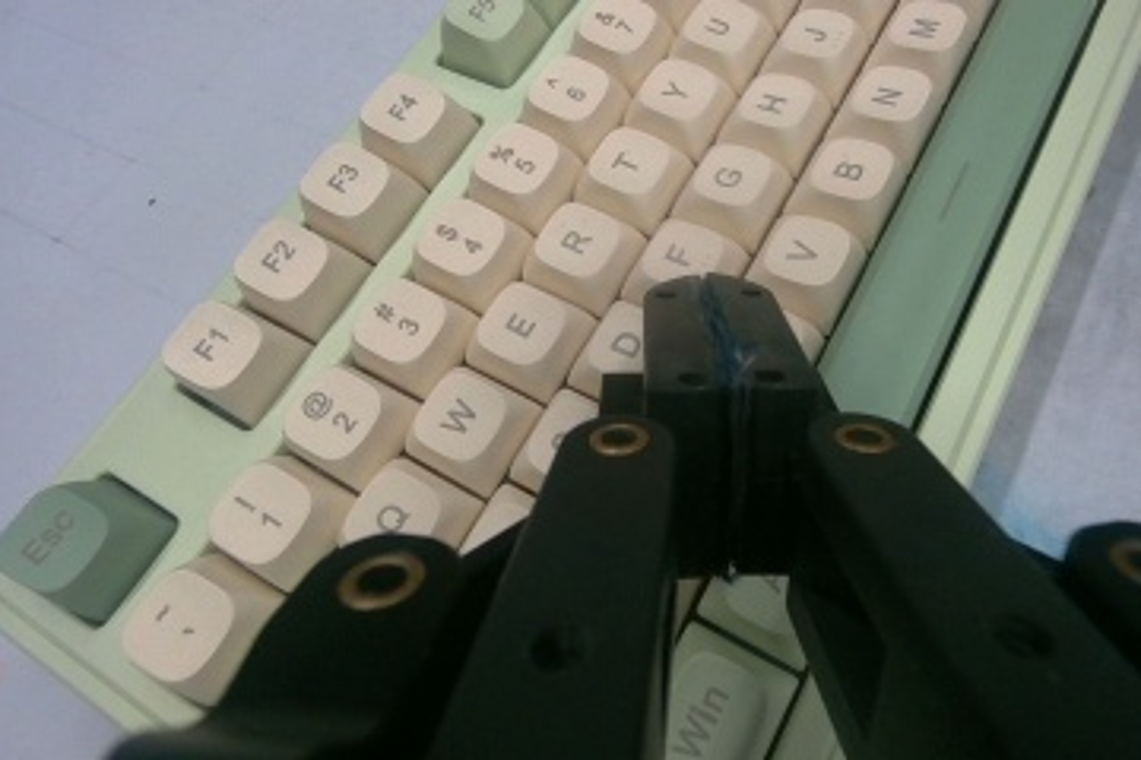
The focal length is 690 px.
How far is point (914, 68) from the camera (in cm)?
13.3
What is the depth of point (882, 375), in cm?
10.9
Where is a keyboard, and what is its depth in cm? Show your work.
Position in the image: (518, 299)
Edge pixels: (95, 431), (1118, 111)
Apparent size = √((1118 − 95)² + (431 − 111)²) = 1072 px
Physical size ≈ 20.1 cm
Distance from the camera = focal length × physical size ÷ apparent size = 690 × 20.1 ÷ 1072 = 12.9 cm
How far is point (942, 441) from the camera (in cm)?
11.0
